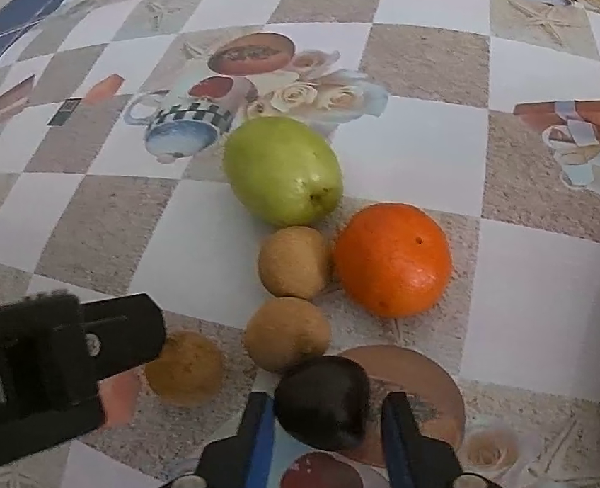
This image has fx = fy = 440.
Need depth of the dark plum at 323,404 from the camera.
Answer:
112 millimetres
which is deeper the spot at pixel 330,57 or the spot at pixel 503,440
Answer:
the spot at pixel 330,57
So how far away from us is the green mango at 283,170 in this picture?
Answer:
143 millimetres
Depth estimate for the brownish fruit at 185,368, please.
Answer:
127 millimetres
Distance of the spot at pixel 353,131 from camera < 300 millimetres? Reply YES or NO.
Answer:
YES
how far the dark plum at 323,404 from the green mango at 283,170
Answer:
75 millimetres
